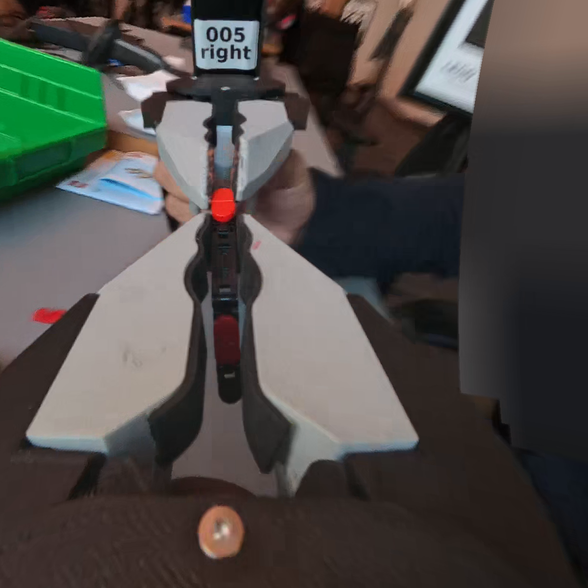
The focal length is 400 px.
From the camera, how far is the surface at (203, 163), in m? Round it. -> I'd estimate 0.14 metres.
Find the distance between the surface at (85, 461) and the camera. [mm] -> About 59 millimetres.
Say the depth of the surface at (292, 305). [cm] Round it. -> Maybe 9 centimetres.
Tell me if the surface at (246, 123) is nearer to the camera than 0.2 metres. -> Yes.
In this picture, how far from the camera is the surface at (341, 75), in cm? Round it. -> I'd say 300 centimetres.
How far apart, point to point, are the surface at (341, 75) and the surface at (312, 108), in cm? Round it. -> About 62 centimetres apart.
